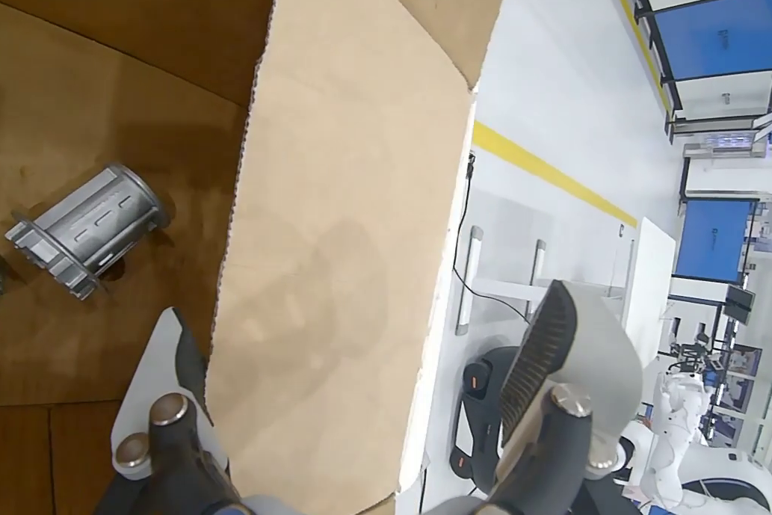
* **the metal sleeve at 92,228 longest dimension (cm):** 7
